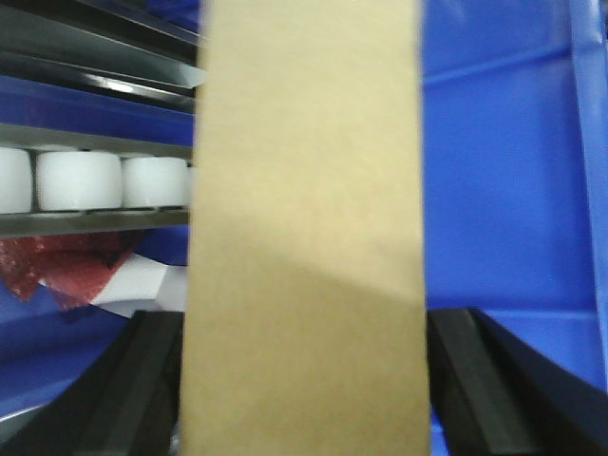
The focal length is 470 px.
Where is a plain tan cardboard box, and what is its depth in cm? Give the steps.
Position in the image: (305, 365)
Edge pixels: (193, 227), (421, 227)
Apparent size = 421 - 193 = 228 px
Real size ≈ 4.7 cm
Depth = focal length × real size / apparent size = 470 × 4.7 / 228 = 9.7 cm
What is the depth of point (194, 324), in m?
0.09
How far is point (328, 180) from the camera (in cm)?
9.7
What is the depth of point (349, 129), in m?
0.10
